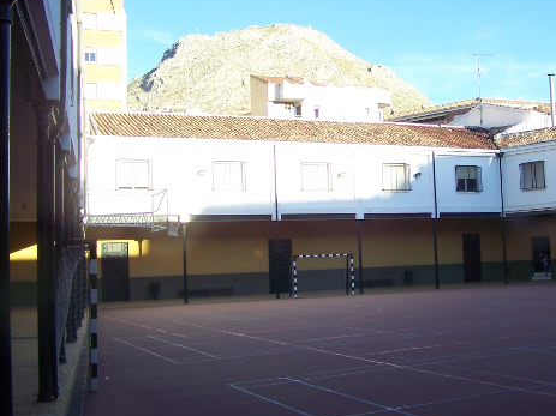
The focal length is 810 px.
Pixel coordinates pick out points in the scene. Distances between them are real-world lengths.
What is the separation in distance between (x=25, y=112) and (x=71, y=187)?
27.4 feet

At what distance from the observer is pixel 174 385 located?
34.9ft

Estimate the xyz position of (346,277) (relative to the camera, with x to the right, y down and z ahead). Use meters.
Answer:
(2.92, 2.96, 34.49)

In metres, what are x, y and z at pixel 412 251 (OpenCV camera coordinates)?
(6.37, 2.05, 38.16)

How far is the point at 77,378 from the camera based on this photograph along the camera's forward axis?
1166cm

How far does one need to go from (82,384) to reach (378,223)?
2751cm

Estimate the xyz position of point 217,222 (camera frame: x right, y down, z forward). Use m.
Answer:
(-2.31, 0.56, 31.95)

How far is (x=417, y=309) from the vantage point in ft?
71.5

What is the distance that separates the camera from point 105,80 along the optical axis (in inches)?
2048

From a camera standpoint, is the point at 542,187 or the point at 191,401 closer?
the point at 191,401

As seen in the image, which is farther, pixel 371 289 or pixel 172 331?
pixel 371 289

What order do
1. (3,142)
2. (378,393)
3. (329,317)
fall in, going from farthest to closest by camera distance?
(329,317), (378,393), (3,142)

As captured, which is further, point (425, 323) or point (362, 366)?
point (425, 323)

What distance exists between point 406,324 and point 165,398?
8.90m

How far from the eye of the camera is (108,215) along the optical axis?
27.6 meters

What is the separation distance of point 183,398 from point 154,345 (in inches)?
243

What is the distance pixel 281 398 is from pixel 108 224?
61.0 feet

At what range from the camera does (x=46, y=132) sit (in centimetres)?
959

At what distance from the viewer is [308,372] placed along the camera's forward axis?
36.4 feet

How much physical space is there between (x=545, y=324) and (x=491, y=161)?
73.9ft

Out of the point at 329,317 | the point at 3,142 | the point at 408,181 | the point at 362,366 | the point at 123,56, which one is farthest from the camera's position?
the point at 123,56

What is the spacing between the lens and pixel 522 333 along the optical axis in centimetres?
1441

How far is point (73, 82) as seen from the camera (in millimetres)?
14190
